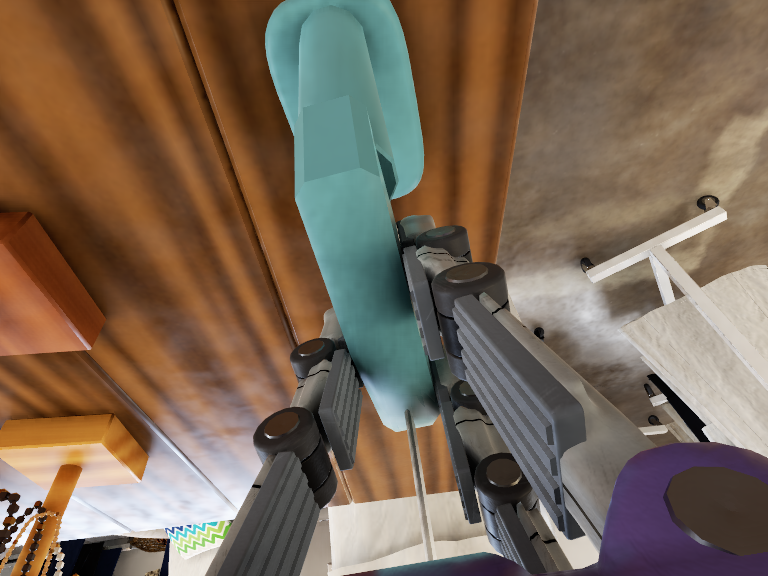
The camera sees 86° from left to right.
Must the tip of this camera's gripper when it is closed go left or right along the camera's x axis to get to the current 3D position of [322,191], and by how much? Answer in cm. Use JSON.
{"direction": "left", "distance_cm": 1.8}

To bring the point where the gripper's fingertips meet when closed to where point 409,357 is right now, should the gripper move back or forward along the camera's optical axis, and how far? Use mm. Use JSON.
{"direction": "back", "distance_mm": 21}

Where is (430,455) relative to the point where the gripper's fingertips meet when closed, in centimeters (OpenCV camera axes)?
(6.6, 22.7, 46.3)

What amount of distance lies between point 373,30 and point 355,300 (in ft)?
0.486

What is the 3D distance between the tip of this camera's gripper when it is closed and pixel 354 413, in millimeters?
34

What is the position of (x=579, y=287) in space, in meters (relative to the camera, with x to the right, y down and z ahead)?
(0.949, -0.002, 2.009)

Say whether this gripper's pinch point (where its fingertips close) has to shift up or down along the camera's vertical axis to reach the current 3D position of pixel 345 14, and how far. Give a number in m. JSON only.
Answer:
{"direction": "up", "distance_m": 0.140}

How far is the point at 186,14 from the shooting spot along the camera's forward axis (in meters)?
0.209

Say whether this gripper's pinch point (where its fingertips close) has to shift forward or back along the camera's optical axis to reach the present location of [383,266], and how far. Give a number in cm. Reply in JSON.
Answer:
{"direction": "back", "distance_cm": 3.6}

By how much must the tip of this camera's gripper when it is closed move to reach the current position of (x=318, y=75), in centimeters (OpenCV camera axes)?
(-2.6, -9.4, 0.0)

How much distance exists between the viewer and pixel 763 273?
147.9 cm

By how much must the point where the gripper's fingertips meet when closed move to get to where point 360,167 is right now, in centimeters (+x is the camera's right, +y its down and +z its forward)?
(-0.8, -4.8, -4.6)

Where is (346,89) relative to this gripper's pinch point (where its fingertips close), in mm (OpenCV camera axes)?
(-15, -85, -9)

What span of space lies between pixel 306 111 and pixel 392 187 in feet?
0.112

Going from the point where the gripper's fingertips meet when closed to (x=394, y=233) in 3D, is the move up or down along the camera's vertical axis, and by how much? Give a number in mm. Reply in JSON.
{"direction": "up", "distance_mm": 34}

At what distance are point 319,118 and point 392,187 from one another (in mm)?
31

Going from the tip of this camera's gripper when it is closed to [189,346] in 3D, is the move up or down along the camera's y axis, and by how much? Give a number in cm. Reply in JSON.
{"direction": "down", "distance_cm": 3.6}

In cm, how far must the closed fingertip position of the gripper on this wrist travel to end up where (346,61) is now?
10.3

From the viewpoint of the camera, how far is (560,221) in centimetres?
171.2

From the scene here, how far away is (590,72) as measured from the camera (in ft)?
4.282
